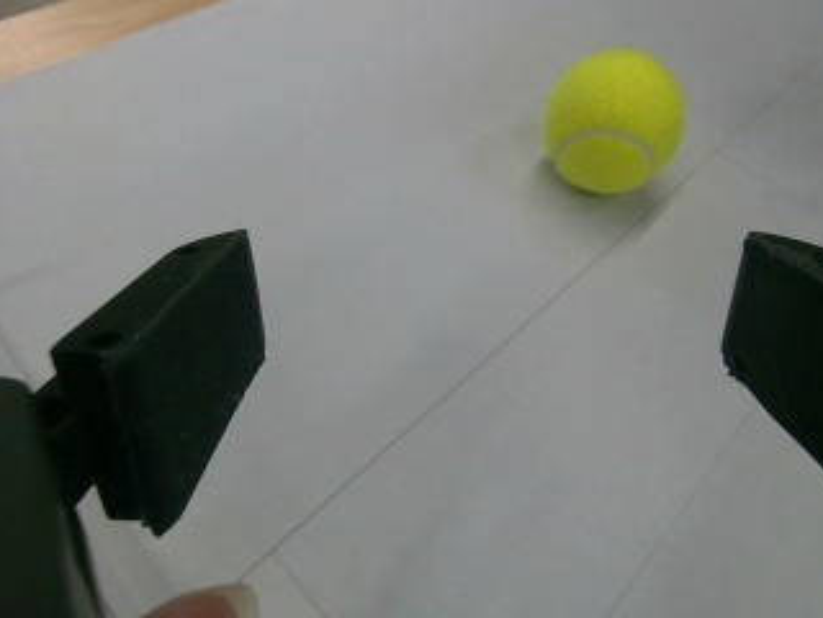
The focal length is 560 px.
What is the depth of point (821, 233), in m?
0.293
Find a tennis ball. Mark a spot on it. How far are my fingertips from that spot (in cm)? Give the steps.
Where the fingertips would meet: pixel (482, 285), depth ≈ 10.8 cm
Tennis ball: pixel (615, 109), depth ≈ 24.2 cm
Forward = object depth - fingertip depth = 24.2 - 10.8 = 13.4 cm
Right of the fingertips ≈ 6.4 cm
Down from the fingertips ≈ -8.2 cm
Total distance = √(forward² + right² + down²) = √(13.4² + 6.4² + (-8.2)²) = 17.0 cm
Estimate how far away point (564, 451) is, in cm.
21.1
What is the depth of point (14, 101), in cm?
29.5
